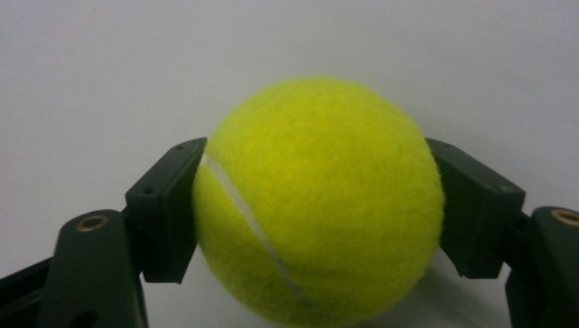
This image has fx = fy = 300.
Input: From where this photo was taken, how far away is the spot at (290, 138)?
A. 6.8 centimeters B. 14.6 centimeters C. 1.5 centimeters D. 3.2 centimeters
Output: A. 6.8 centimeters
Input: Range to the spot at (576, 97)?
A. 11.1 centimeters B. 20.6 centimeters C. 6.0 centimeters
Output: A. 11.1 centimeters
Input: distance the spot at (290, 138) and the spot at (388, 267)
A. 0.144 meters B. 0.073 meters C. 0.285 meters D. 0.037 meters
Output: D. 0.037 meters
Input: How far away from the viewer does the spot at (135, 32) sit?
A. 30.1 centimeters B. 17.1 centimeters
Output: B. 17.1 centimeters
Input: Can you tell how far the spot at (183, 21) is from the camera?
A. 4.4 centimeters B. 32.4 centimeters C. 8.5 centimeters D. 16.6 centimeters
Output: D. 16.6 centimeters
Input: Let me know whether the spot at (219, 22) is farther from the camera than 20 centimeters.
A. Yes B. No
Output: B. No
